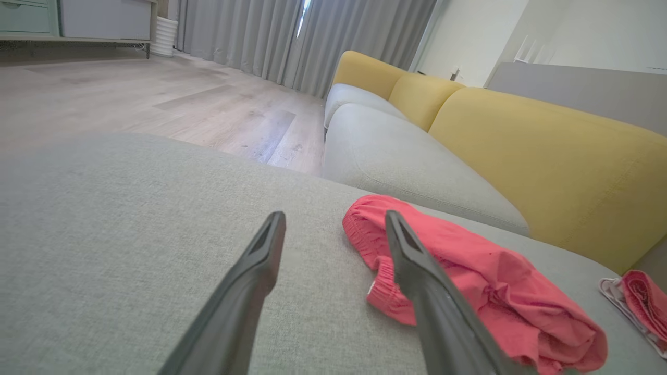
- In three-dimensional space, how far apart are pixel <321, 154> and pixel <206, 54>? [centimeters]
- Roughly 269.9 centimeters.
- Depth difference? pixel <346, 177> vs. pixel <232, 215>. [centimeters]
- Roughly 41.3 centimeters.
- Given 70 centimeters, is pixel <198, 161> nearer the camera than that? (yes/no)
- Yes.
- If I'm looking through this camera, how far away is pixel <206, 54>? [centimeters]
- Roughly 317.9 centimeters.
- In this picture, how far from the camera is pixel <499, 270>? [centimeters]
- Roughly 21.8 centimeters.
